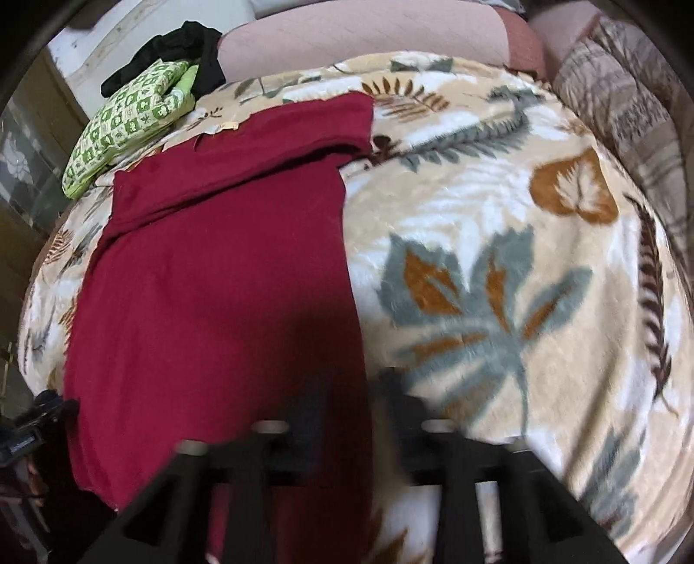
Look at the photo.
The range from the camera to the spot at pixel [184, 251] is 202 mm.
The spot at pixel [316, 501] has a depth from the camera of 109 mm.
The spot at pixel [181, 241] appears at a camera distance of 211 mm.
